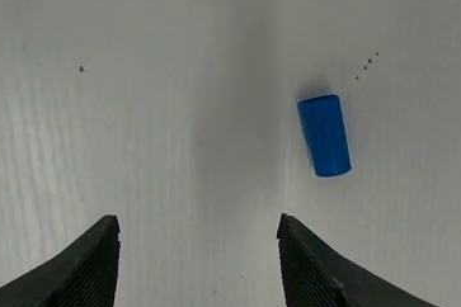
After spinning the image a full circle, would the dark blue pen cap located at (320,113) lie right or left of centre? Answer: right
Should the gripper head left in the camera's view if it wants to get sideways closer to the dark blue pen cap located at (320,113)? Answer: no
